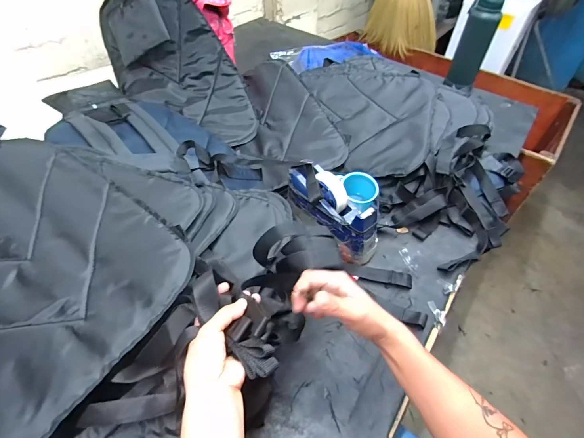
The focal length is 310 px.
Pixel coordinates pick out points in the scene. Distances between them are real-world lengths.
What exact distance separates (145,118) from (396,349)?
28.38 inches

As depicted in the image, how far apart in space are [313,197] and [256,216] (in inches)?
4.33

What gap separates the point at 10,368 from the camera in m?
0.393

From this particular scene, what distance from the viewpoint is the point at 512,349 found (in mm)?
1242

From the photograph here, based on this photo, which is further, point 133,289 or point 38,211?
point 38,211

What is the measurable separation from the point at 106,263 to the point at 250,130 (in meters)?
0.471

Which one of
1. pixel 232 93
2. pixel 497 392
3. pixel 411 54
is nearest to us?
pixel 232 93

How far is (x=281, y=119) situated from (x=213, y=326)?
22.62 inches

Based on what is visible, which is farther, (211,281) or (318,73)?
(318,73)

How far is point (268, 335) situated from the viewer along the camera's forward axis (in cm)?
36.0

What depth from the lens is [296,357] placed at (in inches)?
18.80

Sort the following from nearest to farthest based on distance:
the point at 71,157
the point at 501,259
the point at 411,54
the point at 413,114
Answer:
the point at 71,157 → the point at 413,114 → the point at 501,259 → the point at 411,54

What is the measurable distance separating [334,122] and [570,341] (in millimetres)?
1401

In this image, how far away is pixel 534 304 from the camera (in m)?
1.367

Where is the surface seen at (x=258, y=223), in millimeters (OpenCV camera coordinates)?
(-57, 8, 558)

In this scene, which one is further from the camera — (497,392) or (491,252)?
(491,252)

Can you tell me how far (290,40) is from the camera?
133.7 centimetres

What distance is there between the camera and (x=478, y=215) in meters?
0.617

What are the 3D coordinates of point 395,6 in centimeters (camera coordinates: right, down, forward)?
(54.8, -111.6, 158.2)

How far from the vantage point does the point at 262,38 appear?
1.327 meters

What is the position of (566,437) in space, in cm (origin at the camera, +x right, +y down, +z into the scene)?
(96.5, 76.5, 101.6)

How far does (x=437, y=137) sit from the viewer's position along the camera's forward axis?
0.672 metres

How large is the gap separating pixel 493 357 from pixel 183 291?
137.6cm
